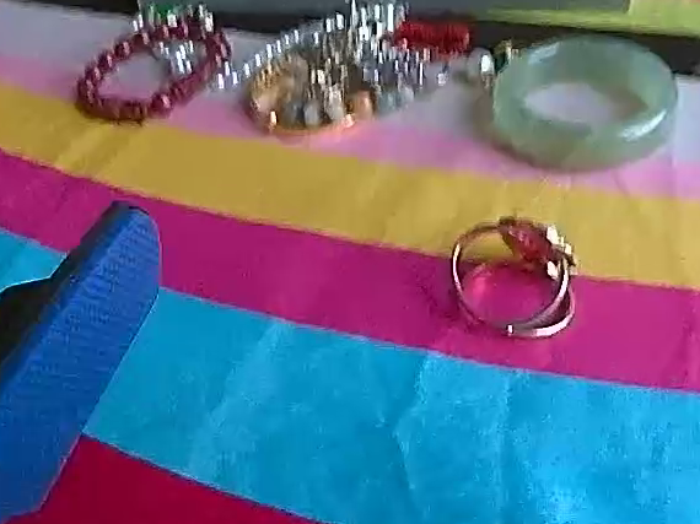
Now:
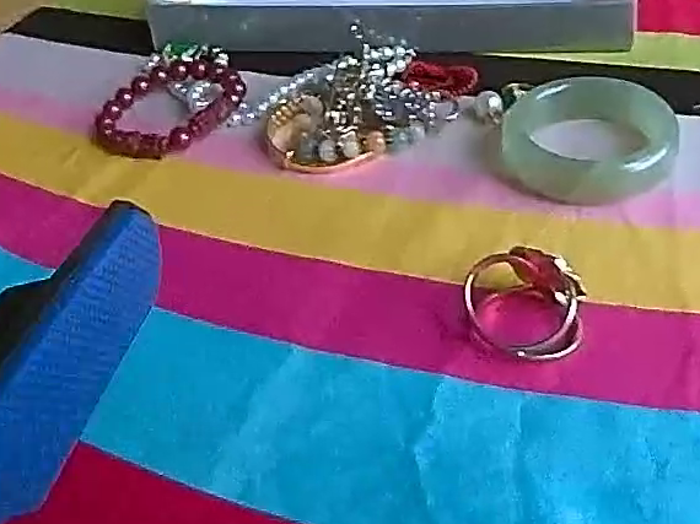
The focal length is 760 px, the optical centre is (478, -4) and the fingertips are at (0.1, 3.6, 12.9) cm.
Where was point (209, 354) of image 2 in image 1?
[191, 329]
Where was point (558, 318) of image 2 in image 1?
[549, 292]
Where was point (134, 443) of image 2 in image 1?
[114, 426]
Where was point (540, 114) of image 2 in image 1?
[534, 77]
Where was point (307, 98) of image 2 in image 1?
[292, 60]
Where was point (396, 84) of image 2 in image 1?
[384, 44]
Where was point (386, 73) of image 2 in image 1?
[374, 32]
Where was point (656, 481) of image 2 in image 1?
[653, 468]
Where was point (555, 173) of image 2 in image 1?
[549, 139]
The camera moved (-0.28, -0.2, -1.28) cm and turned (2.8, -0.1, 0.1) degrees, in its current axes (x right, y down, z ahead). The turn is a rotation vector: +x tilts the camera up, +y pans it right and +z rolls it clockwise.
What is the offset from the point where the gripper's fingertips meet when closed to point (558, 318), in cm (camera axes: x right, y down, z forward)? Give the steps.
In image 1: (549, 292)
Lens distortion: too large to triangulate
Depth ≈ 24.1 cm
Right of the camera ≈ 2.7 cm
Down from the camera ≈ 11.0 cm
Offset = (right, down, depth) - fingertips = (2.7, 11.0, 24.1) - (0.1, 3.6, 12.9) = (2.6, 7.4, 11.2) cm
Between the fingers? no
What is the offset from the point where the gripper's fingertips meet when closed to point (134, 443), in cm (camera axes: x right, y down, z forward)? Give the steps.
In image 1: (114, 426)
Lens distortion: too large to triangulate
Depth ≈ 19.1 cm
Right of the camera ≈ -10.8 cm
Down from the camera ≈ 14.1 cm
Offset = (right, down, depth) - fingertips = (-10.8, 14.1, 19.1) - (0.1, 3.6, 12.9) = (-10.9, 10.5, 6.2) cm
Between the fingers? no
